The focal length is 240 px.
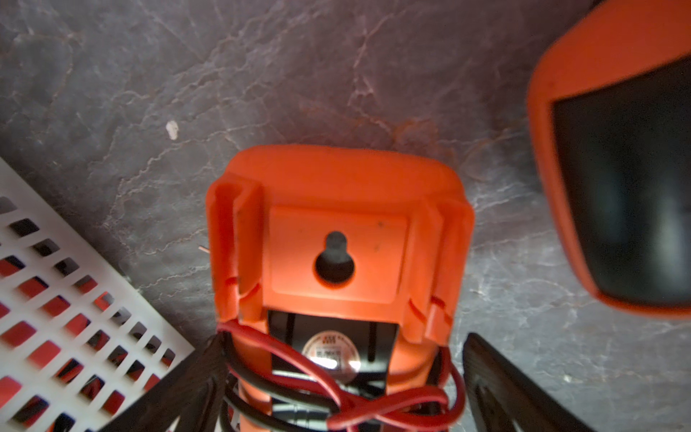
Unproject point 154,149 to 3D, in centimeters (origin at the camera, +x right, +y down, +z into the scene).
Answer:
(-8.1, -2.5, 10.5)

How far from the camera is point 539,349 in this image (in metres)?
0.13

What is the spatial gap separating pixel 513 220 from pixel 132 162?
0.17 m

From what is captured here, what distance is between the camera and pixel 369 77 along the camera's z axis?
3.32 inches

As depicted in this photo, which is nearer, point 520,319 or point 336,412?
point 336,412

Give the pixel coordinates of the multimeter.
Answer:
[337,224]

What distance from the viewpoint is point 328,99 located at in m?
0.09

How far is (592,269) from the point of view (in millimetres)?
66

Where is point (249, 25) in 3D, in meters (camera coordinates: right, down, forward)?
(-0.031, -0.058, 0.081)

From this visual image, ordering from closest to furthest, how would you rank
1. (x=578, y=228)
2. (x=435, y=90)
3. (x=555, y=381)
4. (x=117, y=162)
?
(x=578, y=228)
(x=435, y=90)
(x=117, y=162)
(x=555, y=381)

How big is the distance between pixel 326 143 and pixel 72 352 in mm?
146

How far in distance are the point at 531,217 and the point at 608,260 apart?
4.1cm

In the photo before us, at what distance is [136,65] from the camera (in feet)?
0.30

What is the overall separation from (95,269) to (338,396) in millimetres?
143

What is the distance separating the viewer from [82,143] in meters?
0.11

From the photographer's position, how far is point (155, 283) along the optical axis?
140mm

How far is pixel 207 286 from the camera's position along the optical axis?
0.448ft

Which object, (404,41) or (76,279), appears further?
(76,279)
